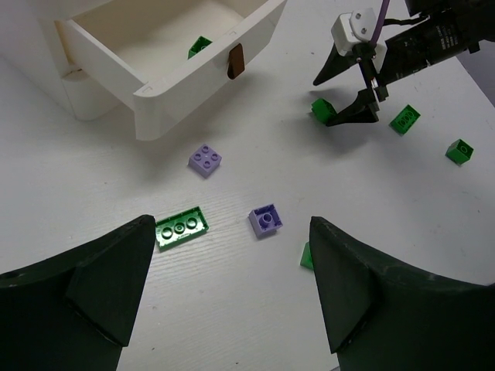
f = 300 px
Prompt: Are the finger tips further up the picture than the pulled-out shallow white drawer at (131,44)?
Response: No.

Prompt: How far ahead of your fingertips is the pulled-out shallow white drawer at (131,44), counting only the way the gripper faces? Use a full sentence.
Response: Projected onto the approach axis, the distance from the fingertips to the pulled-out shallow white drawer at (131,44) comes to 28.2 cm.

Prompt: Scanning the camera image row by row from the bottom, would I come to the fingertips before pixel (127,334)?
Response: No.

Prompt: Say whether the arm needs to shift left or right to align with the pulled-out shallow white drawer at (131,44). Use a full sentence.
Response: The pulled-out shallow white drawer at (131,44) lies to the gripper's left.

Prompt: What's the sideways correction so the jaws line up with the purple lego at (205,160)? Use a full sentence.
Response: In the left-right direction, the purple lego at (205,160) is displaced from the claw by 4.4 cm left.

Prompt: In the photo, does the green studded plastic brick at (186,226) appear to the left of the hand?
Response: Yes.

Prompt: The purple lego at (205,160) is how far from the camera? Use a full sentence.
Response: In this image, the depth of the purple lego at (205,160) is roughly 39.9 cm.

